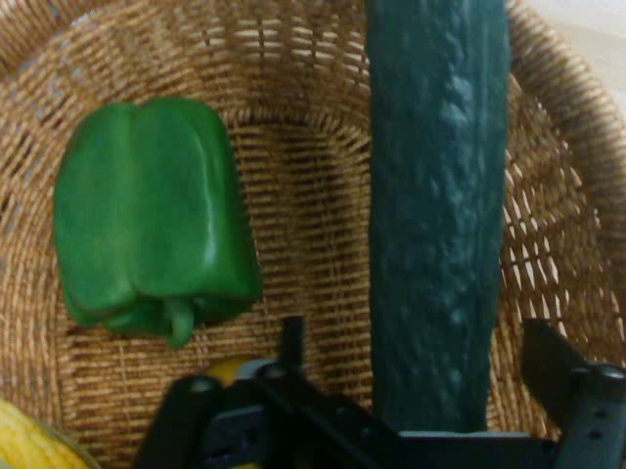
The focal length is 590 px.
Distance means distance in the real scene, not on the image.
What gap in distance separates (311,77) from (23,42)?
0.11m

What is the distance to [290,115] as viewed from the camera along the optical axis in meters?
0.26

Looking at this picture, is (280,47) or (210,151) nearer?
(210,151)

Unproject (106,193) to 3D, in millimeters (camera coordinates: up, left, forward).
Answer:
(13, 68, 195)

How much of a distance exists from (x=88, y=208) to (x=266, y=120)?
9.2cm

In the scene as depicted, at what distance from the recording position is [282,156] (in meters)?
0.26

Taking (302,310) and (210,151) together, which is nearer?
(210,151)

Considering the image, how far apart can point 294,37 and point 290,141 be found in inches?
1.70

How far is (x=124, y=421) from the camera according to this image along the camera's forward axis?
0.24 m

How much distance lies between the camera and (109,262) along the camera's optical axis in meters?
0.19

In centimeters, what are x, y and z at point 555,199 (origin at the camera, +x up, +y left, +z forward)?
(1.2, -8.4, 20.8)

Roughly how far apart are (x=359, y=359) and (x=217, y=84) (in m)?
0.13

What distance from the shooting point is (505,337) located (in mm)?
233

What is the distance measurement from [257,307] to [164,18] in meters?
0.12

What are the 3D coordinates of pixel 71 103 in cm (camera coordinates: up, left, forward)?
(5.1, 9.3, 23.0)

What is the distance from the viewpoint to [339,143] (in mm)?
254

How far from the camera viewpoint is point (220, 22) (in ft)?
0.75

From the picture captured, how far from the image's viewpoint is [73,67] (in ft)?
0.74

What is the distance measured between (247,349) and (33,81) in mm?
131

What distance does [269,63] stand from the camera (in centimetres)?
24.2
